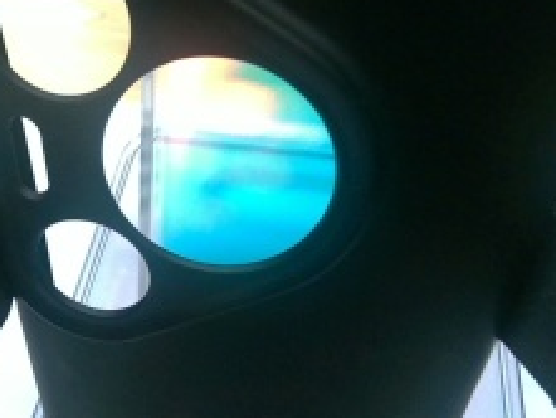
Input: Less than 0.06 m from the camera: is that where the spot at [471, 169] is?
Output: Nope
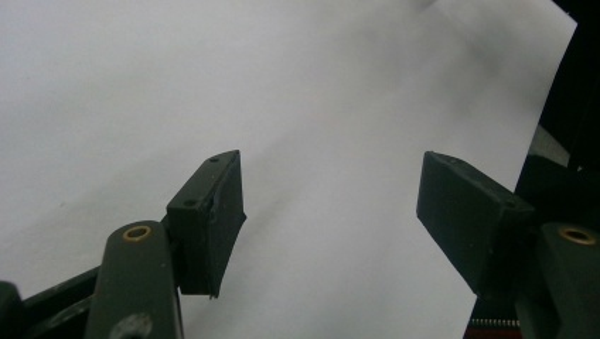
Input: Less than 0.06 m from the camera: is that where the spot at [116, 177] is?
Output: Nope
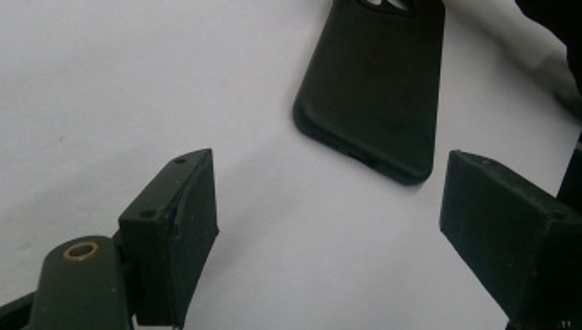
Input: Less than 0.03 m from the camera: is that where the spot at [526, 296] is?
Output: Nope
